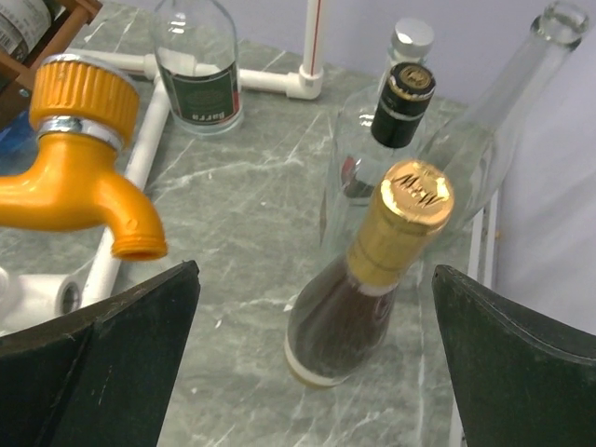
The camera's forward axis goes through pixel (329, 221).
<question>Please determine the vector pointing from the gripper's fingertips to the bottle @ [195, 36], with components in cm along the camera axes (x right, y down, z forward).</question>
<answer>(-13.5, -21.2, 27.2)</answer>
<question>From the spot where the gripper fingertips meet, where is the orange tap? I want three numbers in cm, along the camera axes x right, y down, z forward.</question>
<answer>(-9.1, -2.9, 0.1)</answer>
